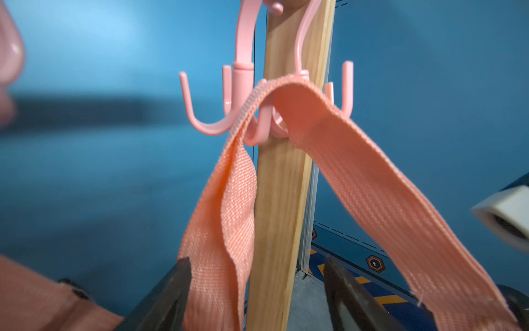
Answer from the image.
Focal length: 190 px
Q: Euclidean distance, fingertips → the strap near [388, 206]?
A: 0.077 meters
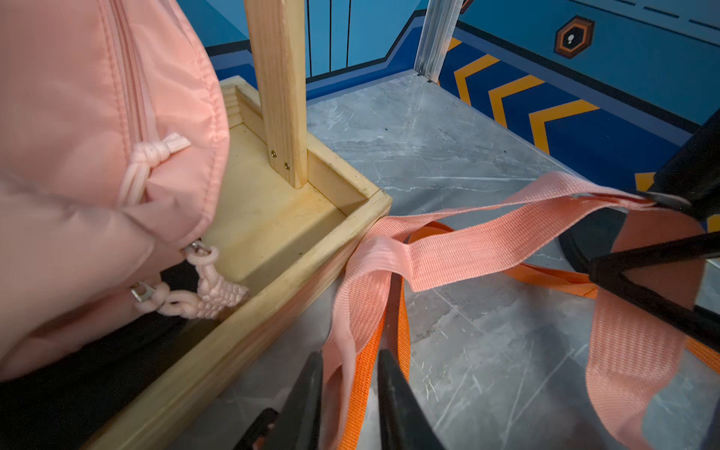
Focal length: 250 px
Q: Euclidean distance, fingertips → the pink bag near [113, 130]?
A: 0.164 meters
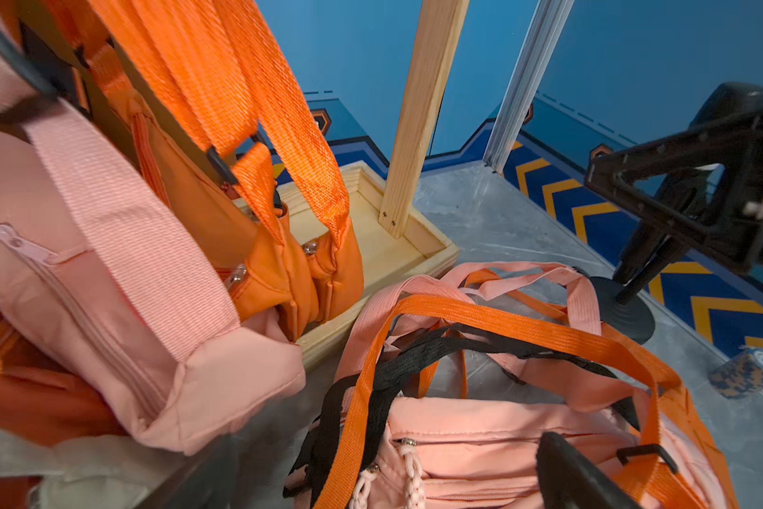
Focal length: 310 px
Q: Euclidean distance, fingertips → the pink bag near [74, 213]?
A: 0.149 meters
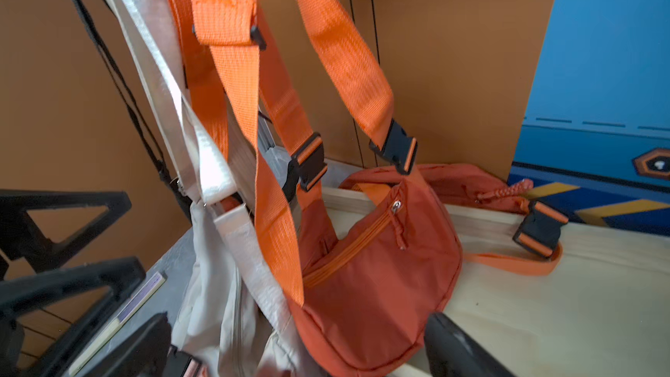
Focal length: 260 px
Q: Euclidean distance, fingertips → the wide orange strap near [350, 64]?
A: 0.178 meters
